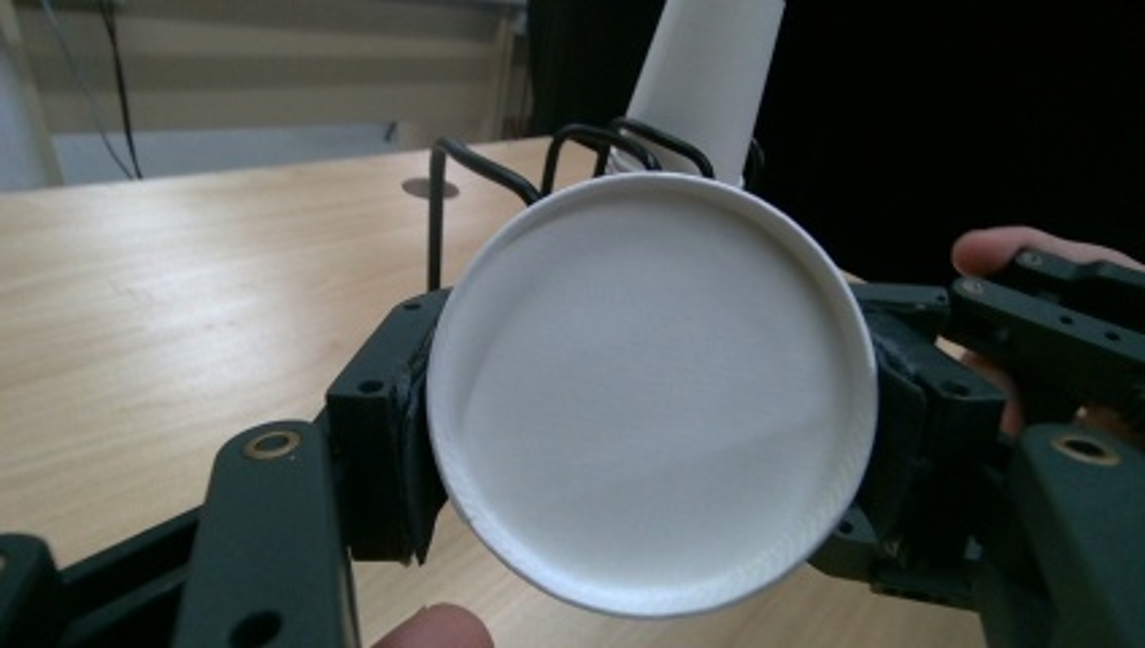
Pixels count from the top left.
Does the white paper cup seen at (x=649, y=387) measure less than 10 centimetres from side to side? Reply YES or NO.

YES

